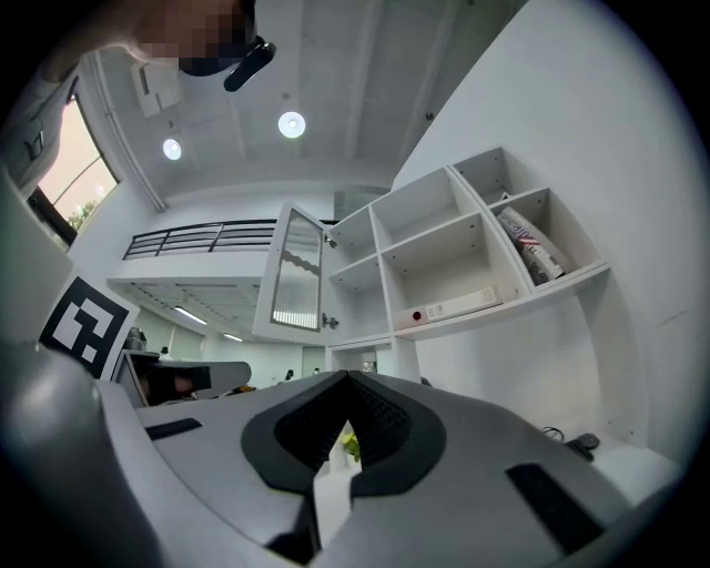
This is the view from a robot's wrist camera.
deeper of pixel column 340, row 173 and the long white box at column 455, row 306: pixel column 340, row 173
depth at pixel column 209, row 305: 344 cm
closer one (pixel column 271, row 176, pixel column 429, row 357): pixel column 429, row 357
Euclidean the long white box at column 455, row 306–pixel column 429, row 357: 115 cm
